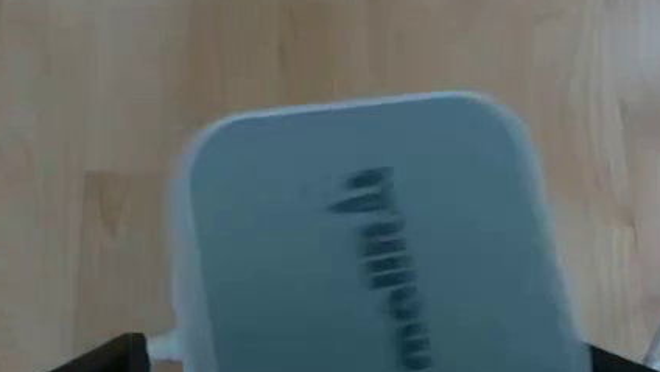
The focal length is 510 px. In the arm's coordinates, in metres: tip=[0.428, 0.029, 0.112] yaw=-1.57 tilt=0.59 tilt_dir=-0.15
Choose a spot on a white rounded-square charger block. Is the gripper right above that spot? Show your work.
White rounded-square charger block: at (386, 358)
Spot straight below the gripper: (333, 346)
Error right in the image ≈ -0.001 m
Error up in the image ≈ -0.004 m
Image right, in the arm's axes = (cos(yaw), sin(yaw)) = (cos(-1.57), sin(-1.57)) = (0.001, -1.000)
Image up, in the arm's axes = (-sin(yaw), cos(yaw)) = (1.000, 0.001)
Move = error right × image right + error up × image up = -0.001 × (0.001, -1.000) + (-0.004) × (1.000, 0.001) = (-0.004, 0.001) m
Goal = tip + move = (0.428, 0.029) + (-0.004, 0.001) = (0.424, 0.030) m
Length of the move = √((-0.004)² + 0.001²) = 0.004 m
Lined up (within 0.02 m)? 0.004 < 0.02, so yes
